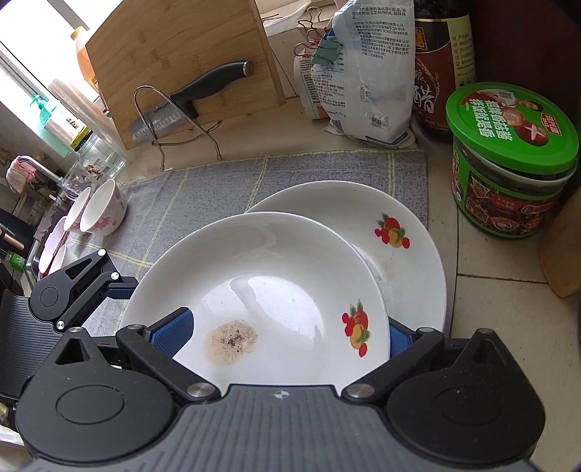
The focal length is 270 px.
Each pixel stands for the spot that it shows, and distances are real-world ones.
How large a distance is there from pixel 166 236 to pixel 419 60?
338 mm

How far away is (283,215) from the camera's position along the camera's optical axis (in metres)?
0.15

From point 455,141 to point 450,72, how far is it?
0.07m

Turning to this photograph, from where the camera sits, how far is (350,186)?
0.609 ft

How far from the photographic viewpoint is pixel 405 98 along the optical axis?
7.03 inches

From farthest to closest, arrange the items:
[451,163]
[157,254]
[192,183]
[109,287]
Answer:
[192,183] > [157,254] > [451,163] > [109,287]

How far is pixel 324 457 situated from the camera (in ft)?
0.12

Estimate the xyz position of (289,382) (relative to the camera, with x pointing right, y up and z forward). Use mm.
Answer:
(5, -69, 128)

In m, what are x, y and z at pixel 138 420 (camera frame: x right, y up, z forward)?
(-0.029, -0.035, 0.041)

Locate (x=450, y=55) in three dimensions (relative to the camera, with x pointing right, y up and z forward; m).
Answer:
(0.125, 0.142, 0.130)

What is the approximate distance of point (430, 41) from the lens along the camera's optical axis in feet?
0.42

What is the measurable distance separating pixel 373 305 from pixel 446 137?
0.20 metres

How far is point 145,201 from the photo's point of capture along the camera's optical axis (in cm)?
40.3

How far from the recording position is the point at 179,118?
325mm

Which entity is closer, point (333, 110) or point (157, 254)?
point (333, 110)

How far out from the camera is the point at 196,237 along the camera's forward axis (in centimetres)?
17.3

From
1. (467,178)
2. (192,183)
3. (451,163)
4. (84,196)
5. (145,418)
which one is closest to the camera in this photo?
(145,418)

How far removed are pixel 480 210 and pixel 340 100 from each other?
161 millimetres

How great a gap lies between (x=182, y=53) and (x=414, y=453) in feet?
1.28

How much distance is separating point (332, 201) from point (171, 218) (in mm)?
236

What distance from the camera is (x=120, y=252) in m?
0.37

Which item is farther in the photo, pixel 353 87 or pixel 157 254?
pixel 157 254
